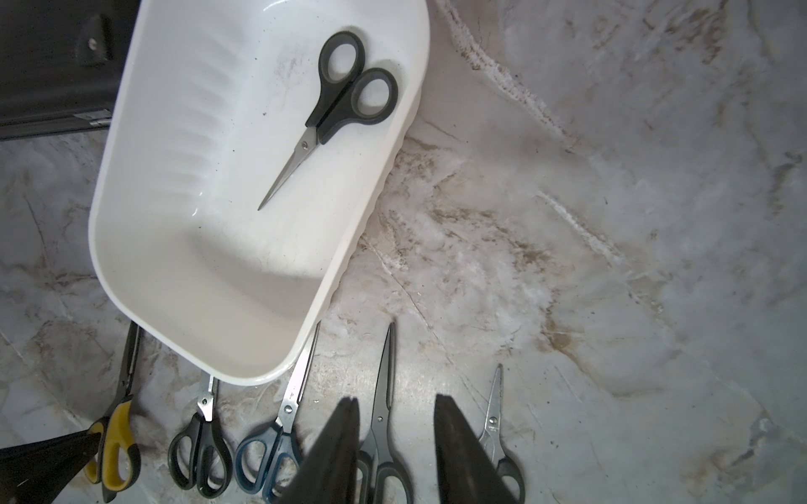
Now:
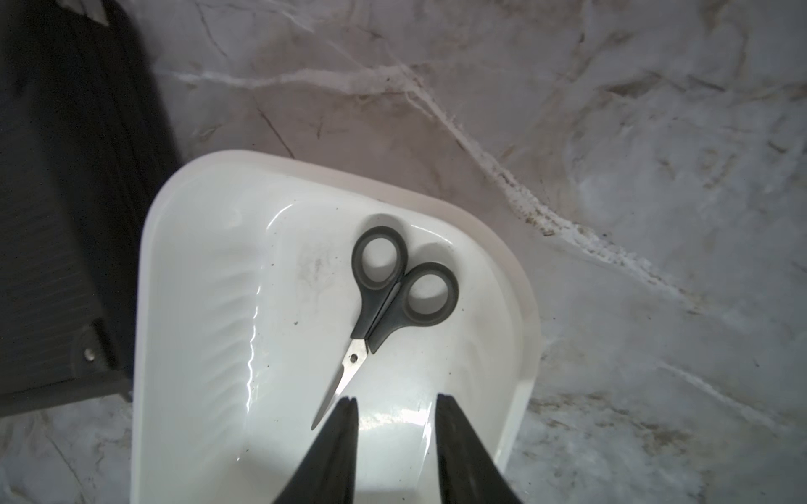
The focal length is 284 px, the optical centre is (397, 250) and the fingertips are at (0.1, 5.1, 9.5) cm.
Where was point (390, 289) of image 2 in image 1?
[345, 85]
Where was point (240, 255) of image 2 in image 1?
[232, 34]
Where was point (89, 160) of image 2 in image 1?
out of view
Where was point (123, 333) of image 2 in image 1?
[122, 37]
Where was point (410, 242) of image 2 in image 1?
[369, 52]
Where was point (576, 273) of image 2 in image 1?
[491, 105]
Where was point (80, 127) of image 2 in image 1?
out of view
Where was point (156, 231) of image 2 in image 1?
out of view
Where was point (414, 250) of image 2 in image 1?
[371, 61]
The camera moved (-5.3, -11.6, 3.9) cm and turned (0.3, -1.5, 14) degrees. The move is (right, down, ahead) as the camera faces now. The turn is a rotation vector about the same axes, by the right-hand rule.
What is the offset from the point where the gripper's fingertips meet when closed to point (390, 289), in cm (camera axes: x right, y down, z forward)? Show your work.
Same point in image 1: (345, 85)
Lens distortion: small, but non-square pixels can throw off triangulation
Depth ≈ 16.4 cm
Right of the camera ≈ -0.4 cm
Down from the camera ≈ 2.1 cm
From the fingertips = (right, down, depth) - fingertips = (-0.4, 2.1, 16.4) - (0.1, 5.1, 9.5) = (-0.5, -3.0, 6.9) cm
Between the fingers? no
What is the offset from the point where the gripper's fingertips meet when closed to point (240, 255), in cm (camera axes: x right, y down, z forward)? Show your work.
Same point in image 1: (232, 34)
Lens distortion: small, but non-square pixels can throw off triangulation
Depth ≈ 17.1 cm
Right of the camera = (x - centre x) × depth / focal length = (240 - 397) × 17.1 / 284 = -9.5 cm
Down from the camera = (y - centre y) × depth / focal length = (255 - 250) × 17.1 / 284 = 0.3 cm
From the fingertips = (right, down, depth) - fingertips = (-9.5, 0.3, 17.1) - (0.1, 5.1, 9.5) = (-9.6, -4.8, 7.6) cm
Between the fingers? no
